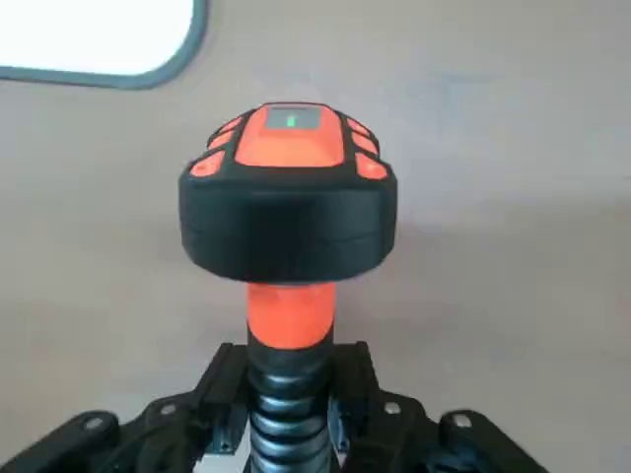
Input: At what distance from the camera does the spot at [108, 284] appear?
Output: 241 mm.
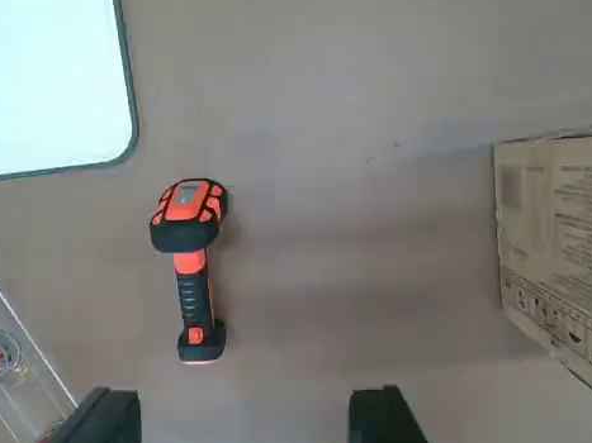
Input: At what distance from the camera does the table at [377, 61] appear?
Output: 544 mm.
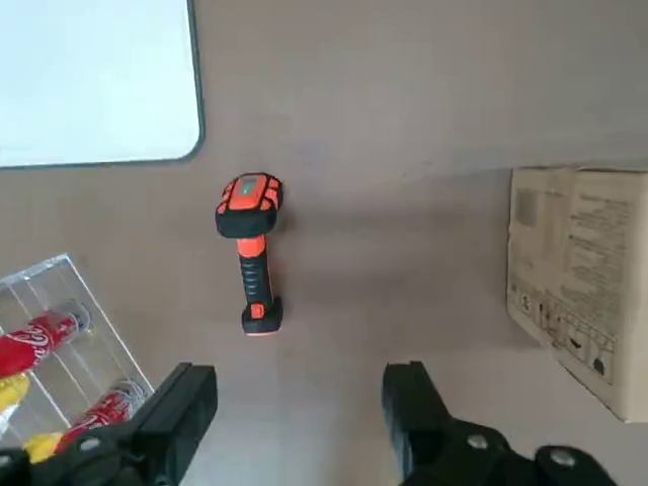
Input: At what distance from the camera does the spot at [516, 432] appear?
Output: 586 mm.
